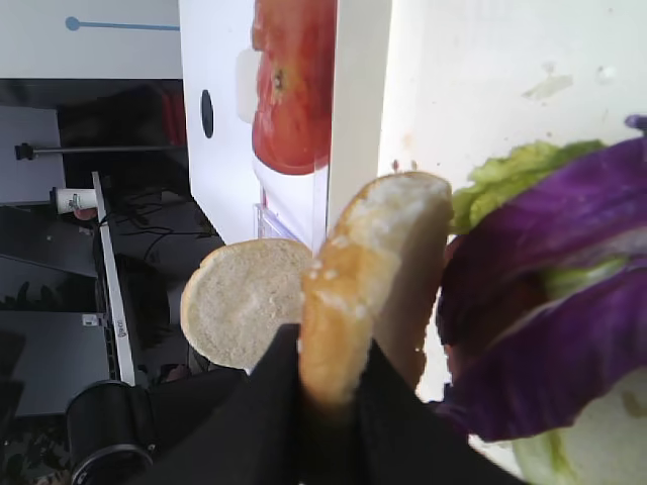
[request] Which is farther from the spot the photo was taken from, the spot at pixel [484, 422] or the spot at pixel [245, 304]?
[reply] The spot at pixel [245, 304] is farther.
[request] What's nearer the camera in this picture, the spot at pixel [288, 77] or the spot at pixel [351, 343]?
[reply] It's the spot at pixel [351, 343].
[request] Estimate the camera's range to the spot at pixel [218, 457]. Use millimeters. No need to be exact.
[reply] 67 millimetres.
